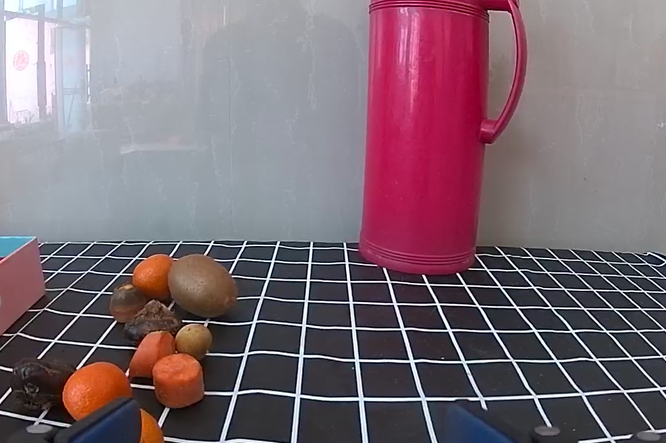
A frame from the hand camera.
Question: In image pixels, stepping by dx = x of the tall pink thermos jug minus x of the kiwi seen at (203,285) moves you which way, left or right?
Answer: right

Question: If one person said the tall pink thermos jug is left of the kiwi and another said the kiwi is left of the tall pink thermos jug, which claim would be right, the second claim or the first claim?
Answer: the second claim

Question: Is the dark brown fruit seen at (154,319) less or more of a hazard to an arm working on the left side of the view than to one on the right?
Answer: more

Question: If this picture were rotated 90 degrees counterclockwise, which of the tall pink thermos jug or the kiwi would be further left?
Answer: the tall pink thermos jug

